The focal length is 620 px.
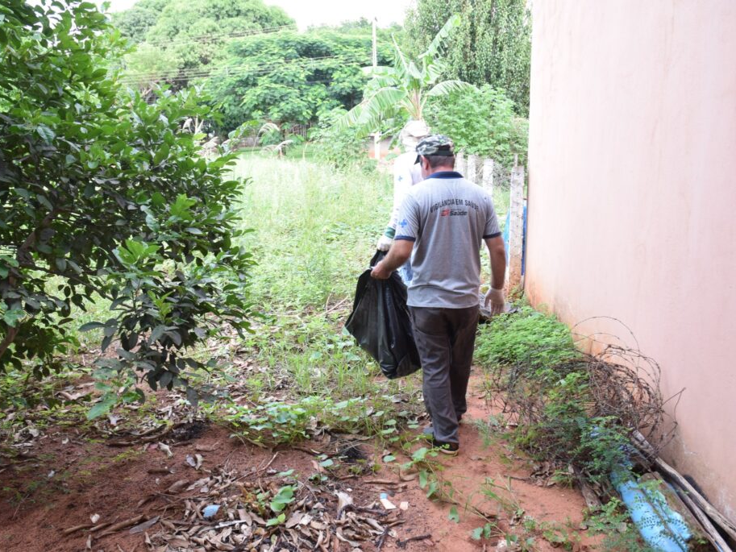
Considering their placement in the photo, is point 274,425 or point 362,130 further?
point 362,130

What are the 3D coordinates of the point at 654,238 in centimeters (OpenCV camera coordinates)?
(182, -24, 396)

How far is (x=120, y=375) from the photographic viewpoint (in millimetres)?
2969

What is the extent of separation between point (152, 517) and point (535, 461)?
95.0 inches

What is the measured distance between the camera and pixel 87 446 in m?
4.34

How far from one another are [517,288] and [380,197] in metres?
5.15

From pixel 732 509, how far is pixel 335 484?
2170 mm

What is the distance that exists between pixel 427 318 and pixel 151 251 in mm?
2081

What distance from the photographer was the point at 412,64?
14.1 m

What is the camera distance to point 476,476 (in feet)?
13.2

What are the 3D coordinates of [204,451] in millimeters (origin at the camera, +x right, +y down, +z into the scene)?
(-1135, 1219, 4290)

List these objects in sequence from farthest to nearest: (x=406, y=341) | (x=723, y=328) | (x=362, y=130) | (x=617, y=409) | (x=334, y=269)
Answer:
1. (x=362, y=130)
2. (x=334, y=269)
3. (x=406, y=341)
4. (x=617, y=409)
5. (x=723, y=328)

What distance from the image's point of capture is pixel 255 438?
437 cm

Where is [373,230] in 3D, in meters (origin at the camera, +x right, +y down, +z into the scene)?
(0.09, -0.76, 10.31)

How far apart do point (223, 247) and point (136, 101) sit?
993 mm

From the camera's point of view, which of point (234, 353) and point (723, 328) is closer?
point (723, 328)

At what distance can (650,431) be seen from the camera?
384cm

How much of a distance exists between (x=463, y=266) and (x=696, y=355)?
148cm

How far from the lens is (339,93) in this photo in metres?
33.0

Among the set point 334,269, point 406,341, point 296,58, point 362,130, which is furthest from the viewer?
point 296,58

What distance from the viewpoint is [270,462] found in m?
4.13

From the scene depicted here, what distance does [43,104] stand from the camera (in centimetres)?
329

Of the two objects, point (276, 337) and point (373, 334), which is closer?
point (373, 334)
